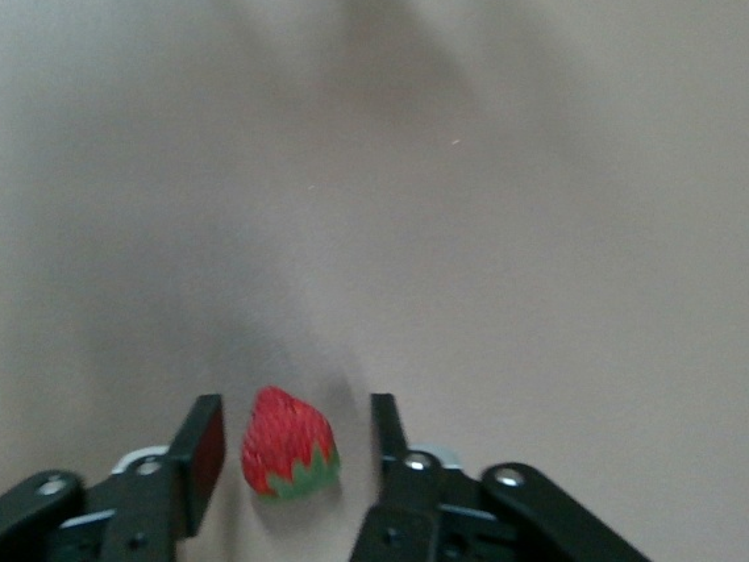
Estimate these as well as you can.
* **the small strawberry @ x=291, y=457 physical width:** 3.0 centimeters
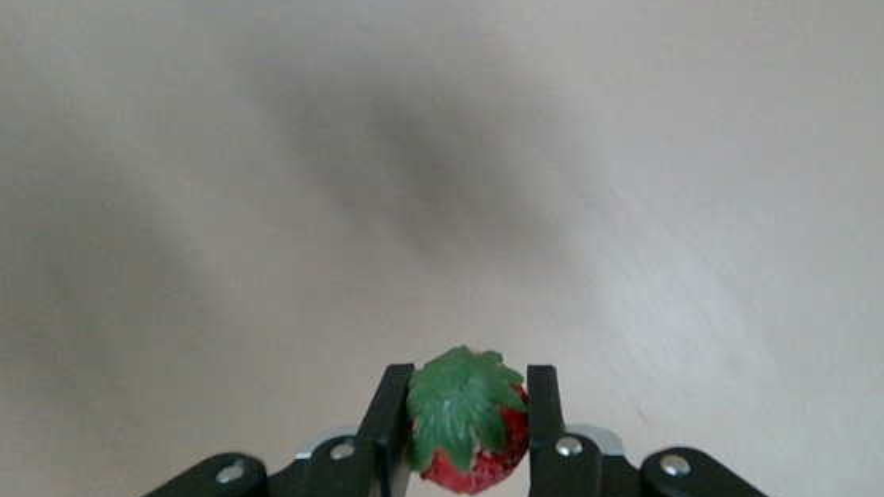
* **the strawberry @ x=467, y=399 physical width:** 2.5 centimeters
